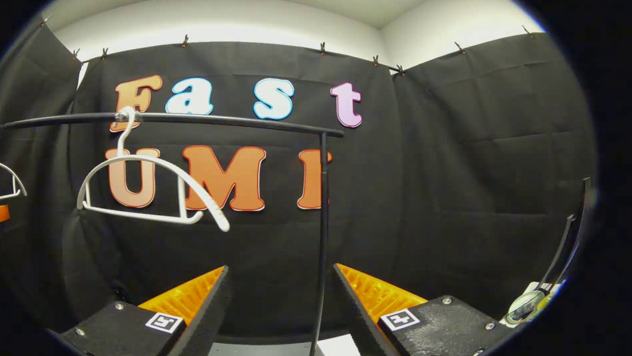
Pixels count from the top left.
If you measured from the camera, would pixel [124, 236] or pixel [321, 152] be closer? pixel [321, 152]
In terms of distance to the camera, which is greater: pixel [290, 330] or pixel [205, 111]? pixel [290, 330]
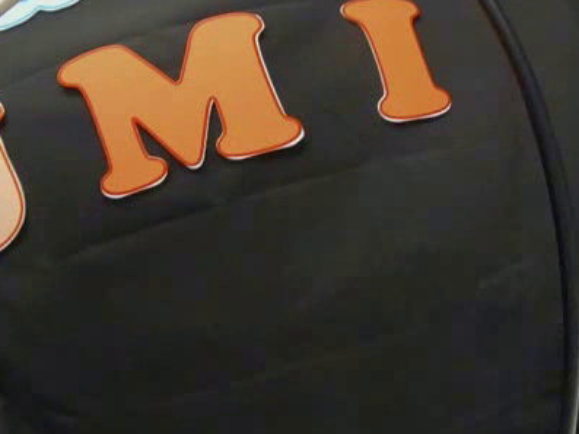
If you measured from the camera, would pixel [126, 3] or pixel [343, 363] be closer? pixel [126, 3]
